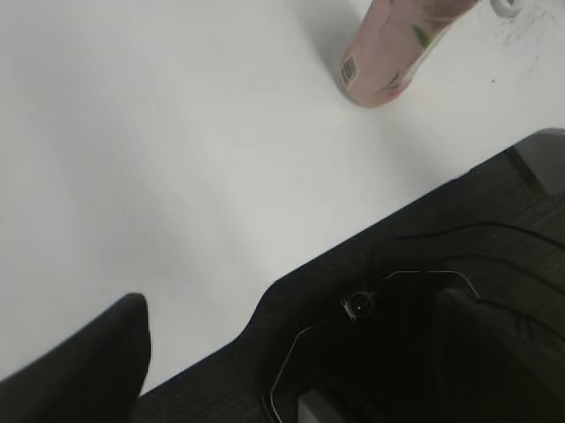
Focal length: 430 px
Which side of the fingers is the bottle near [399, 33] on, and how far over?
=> Best guess: 8.1cm right.
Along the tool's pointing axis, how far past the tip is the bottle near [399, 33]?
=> Estimated 24.2cm.
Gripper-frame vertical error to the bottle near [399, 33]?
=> Approximately 7.3cm up.
